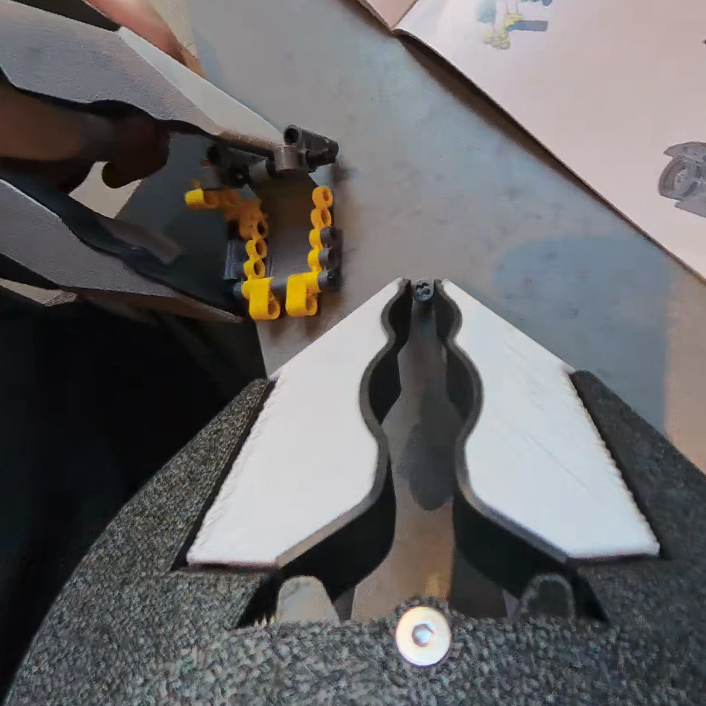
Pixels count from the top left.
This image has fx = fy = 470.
**Question:** Depth estimate for the surface at (x=682, y=253), please.
A) 0.114 metres
B) 0.031 metres
C) 0.059 metres
D) 0.221 metres
**Answer:** A

**Question:** The surface at (x=689, y=311) is less than 0.06 metres from camera, true?
A) Yes
B) No
**Answer:** B

**Question:** camera to the surface at (x=638, y=135) distance pls
A) 0.282 metres
B) 0.430 metres
C) 0.121 metres
D) 0.185 metres
**Answer:** C

**Question:** What is the depth value of the surface at (x=85, y=276)?
A) 0.020 metres
B) 0.184 metres
C) 0.041 metres
D) 0.087 metres
**Answer:** B

**Question:** Check which of the surface at (x=675, y=313) and the surface at (x=305, y=514) is farther from the camera.
A) the surface at (x=305, y=514)
B) the surface at (x=675, y=313)
**Answer:** B

**Question:** From the viewpoint of this shot, is the surface at (x=638, y=23) under 0.3 metres away?
A) Yes
B) No
**Answer:** A

